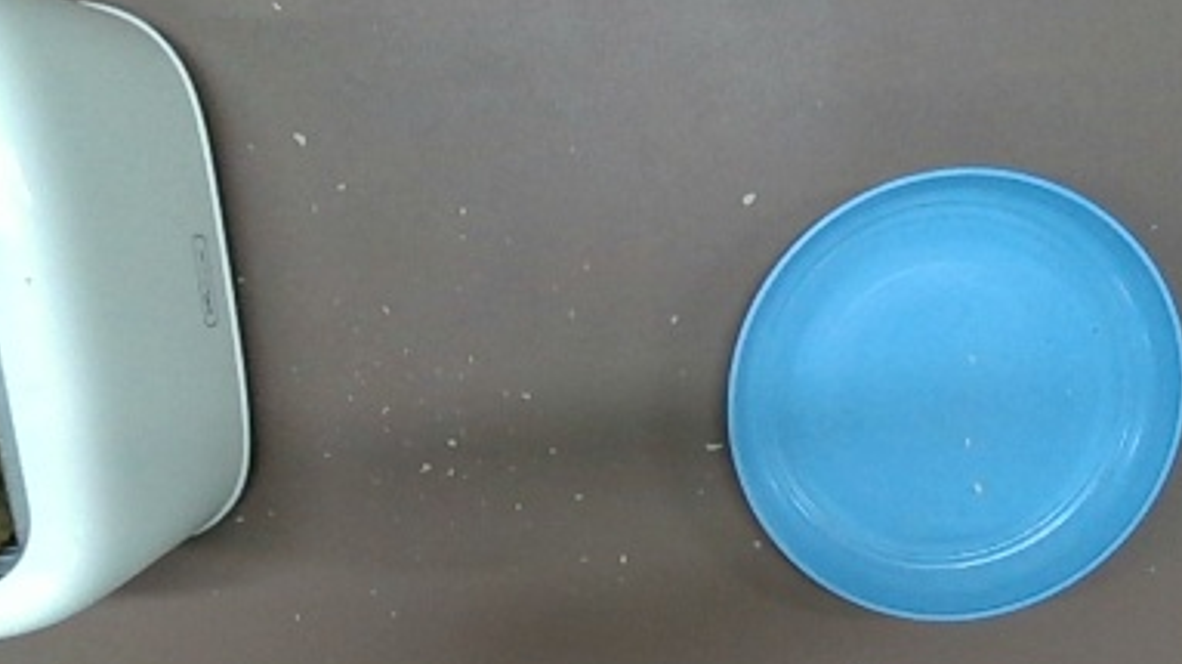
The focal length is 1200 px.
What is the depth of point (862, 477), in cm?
54.4
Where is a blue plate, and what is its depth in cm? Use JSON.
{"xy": [955, 390], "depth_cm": 53.5}
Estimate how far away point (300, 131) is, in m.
0.518
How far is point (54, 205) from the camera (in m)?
0.382
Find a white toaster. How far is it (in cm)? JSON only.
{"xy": [109, 248], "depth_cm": 40.9}
